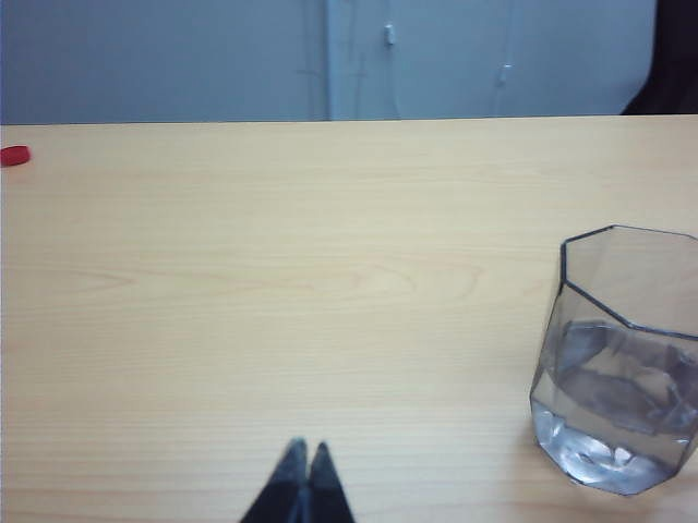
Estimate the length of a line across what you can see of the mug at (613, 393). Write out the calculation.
Physical span ≈ 12.0 cm
Edges: (613, 224), (613, 491)
Apparent span = 491 − 224 = 267 px
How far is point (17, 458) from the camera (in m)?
0.248
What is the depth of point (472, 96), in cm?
178.2
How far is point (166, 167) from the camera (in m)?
0.552
